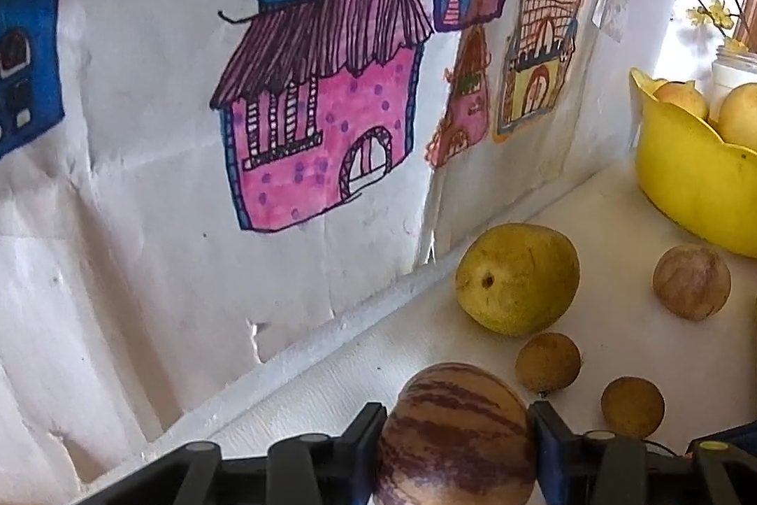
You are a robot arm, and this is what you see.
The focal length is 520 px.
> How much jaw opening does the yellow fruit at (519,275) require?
55 mm
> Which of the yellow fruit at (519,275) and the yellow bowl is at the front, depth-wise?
The yellow fruit
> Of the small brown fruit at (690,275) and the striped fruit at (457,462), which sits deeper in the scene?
The small brown fruit
